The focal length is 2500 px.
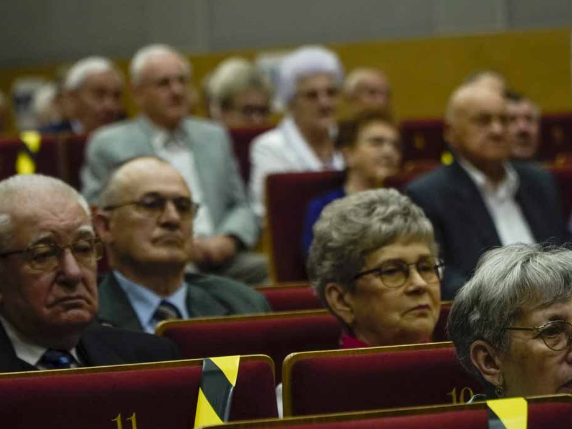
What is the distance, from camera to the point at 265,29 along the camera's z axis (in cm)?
1602

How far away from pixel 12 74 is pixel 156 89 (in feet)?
27.6

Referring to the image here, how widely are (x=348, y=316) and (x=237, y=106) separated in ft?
22.3

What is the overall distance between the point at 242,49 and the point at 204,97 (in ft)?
4.42

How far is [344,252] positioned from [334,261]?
1.3 inches

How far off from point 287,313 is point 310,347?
10 centimetres

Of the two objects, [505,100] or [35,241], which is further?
[505,100]

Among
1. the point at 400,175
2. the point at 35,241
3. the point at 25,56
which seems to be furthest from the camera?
the point at 25,56

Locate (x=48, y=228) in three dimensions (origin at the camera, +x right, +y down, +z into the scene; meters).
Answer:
(-0.50, 0.03, 5.22)

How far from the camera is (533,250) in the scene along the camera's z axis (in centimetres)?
422

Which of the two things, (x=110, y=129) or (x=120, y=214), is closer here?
(x=120, y=214)

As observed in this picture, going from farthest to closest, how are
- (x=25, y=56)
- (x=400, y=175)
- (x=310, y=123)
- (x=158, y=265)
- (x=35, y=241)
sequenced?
(x=25, y=56) > (x=310, y=123) > (x=400, y=175) > (x=158, y=265) > (x=35, y=241)

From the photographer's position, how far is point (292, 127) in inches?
398

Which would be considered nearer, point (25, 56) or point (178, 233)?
point (178, 233)

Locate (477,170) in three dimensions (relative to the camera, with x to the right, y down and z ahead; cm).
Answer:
(62, -14, 806)

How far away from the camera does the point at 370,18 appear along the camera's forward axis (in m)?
15.5

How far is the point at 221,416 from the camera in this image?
4000 mm

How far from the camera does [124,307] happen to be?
20.6 ft

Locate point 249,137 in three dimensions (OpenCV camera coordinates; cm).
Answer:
(-16, -34, 1114)

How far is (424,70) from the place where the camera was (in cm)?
1496

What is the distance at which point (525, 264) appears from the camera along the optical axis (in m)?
4.11

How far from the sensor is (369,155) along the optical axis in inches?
338

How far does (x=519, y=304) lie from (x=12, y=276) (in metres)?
1.47
